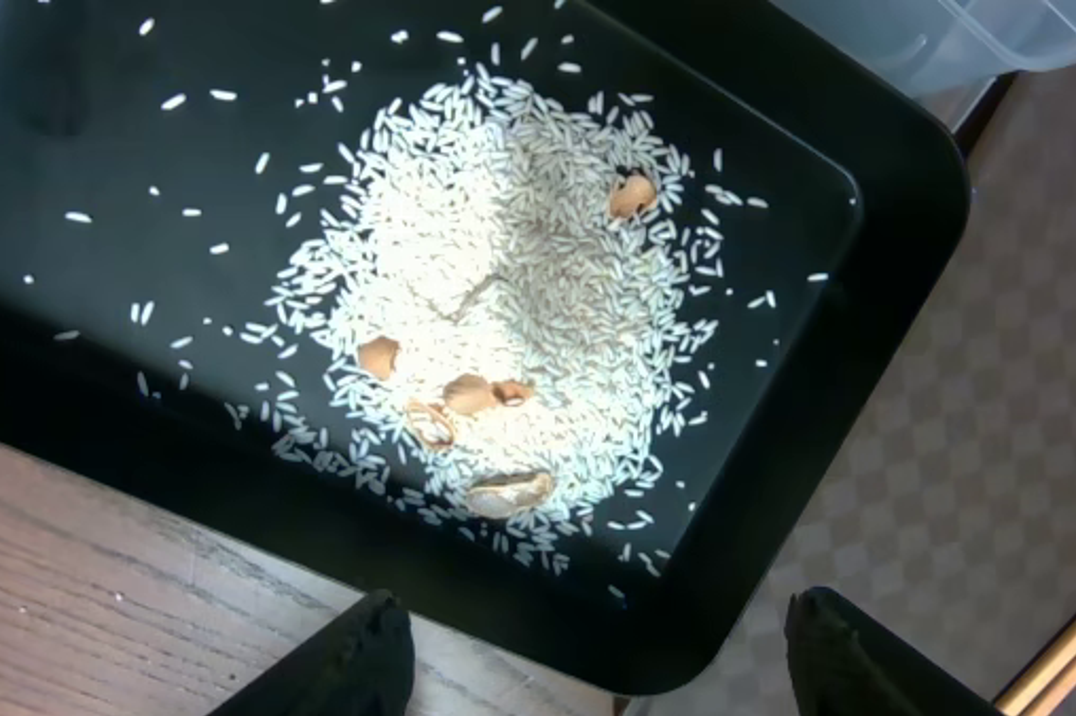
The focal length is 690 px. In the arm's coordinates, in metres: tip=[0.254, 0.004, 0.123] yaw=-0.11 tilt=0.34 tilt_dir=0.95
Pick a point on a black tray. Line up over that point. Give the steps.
Black tray: pixel (60, 140)
Spot straight below the gripper: (524, 424)
Error right in the picture ≈ -0.128 m
Error up in the picture ≈ 0.083 m
Picture right, in the arm's axes = (cos(yaw), sin(yaw)) = (cos(-0.11), sin(-0.11)) = (0.994, -0.110)
Picture up, in the arm's axes = (-sin(yaw), cos(yaw)) = (0.110, 0.994)
Move = error right · picture right + error up · picture up = -0.128 · (0.994, -0.110) + 0.083 · (0.110, 0.994) = (-0.118, 0.097) m
Goal = tip + move = (0.254, 0.004) + (-0.118, 0.097) = (0.136, 0.101) m
Distance to move = √((-0.118)² + 0.097²) = 0.153 m
Already lined up (within 0.02 m)? 0.153 ≥ 0.02, so no
